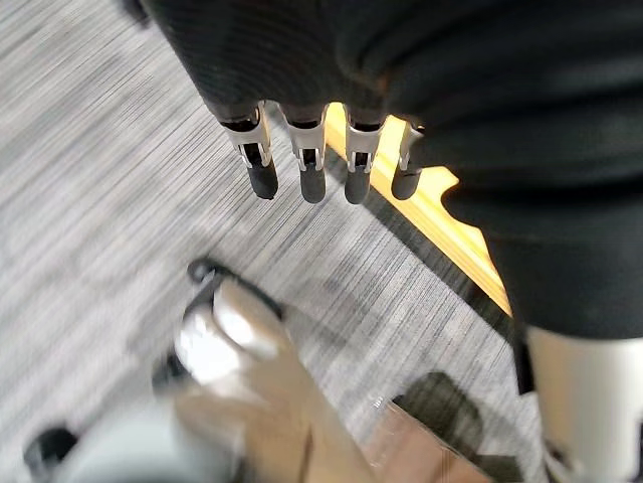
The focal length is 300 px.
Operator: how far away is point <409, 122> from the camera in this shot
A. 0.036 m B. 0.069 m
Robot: B
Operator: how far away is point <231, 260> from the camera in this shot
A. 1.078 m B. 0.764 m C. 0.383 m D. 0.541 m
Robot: D
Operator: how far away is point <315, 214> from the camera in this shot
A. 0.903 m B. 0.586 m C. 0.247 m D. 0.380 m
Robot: B
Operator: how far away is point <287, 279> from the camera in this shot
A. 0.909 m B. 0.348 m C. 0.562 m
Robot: C
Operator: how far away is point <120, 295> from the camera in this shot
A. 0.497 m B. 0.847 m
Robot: A
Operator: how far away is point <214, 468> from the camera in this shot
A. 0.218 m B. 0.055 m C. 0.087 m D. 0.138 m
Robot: D
